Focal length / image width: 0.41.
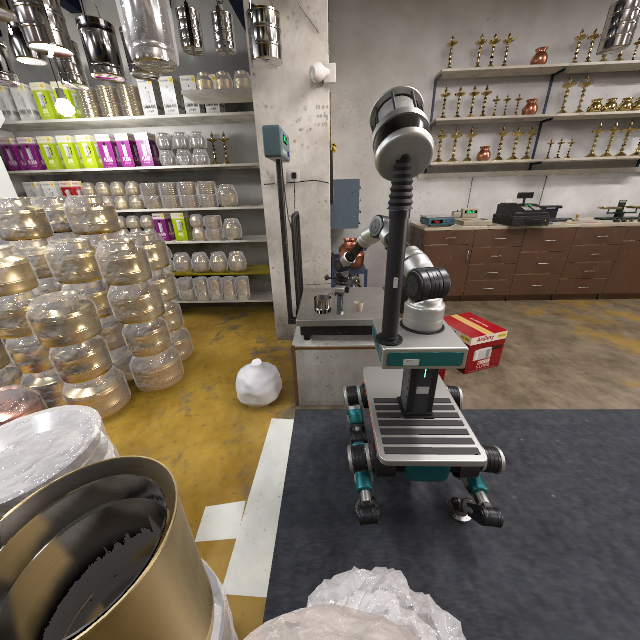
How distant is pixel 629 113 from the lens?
2880 millimetres

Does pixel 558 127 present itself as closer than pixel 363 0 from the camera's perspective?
No

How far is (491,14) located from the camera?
276.6 cm

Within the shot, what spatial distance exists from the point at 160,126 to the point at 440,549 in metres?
3.669

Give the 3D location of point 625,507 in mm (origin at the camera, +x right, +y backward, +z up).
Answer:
(1274, -1194, -782)

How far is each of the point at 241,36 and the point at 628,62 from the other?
11.805ft

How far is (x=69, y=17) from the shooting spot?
2377 mm

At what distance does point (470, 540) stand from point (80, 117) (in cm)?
394.8

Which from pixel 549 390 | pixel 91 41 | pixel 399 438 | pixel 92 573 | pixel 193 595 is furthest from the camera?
pixel 549 390

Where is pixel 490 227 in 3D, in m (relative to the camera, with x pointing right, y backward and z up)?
(1.777, -2.982, 0.964)

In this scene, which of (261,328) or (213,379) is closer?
(213,379)

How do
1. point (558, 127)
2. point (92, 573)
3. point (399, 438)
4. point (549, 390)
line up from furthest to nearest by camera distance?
1. point (558, 127)
2. point (549, 390)
3. point (399, 438)
4. point (92, 573)

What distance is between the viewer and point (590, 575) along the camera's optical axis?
39.00 inches

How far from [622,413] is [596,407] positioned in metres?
0.115

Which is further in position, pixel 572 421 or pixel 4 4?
pixel 572 421

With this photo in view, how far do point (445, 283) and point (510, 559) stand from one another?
1032 millimetres

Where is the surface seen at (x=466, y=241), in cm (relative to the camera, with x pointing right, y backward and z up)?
(156.5, -305.8, 83.9)

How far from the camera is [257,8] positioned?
1.429m

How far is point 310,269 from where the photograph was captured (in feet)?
7.659

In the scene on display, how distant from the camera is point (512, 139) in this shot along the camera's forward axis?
3.182m

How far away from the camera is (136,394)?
1.961m

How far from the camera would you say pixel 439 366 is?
0.926m

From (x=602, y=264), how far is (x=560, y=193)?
963mm
